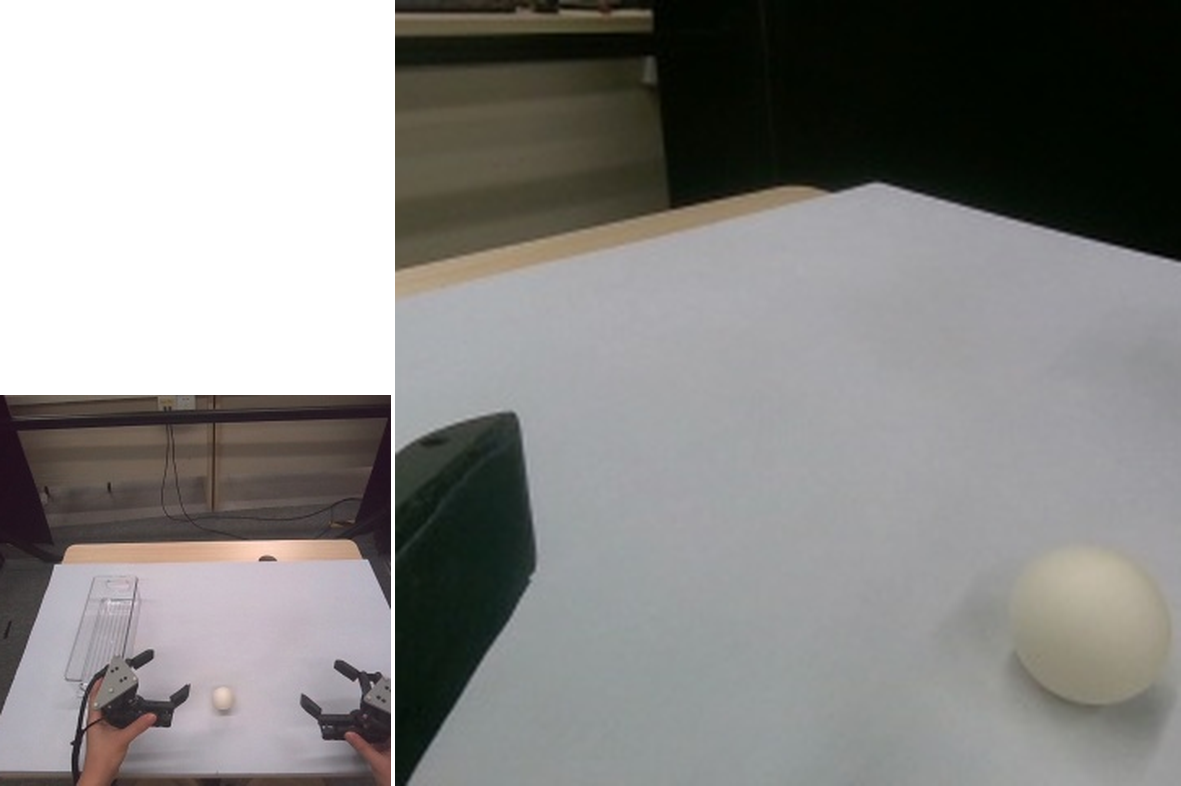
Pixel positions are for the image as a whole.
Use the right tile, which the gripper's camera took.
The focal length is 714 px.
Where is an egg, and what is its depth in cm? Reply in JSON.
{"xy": [1090, 627], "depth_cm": 17.6}
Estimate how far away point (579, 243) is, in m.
0.542
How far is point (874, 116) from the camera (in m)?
1.188
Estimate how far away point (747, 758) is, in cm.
17.3
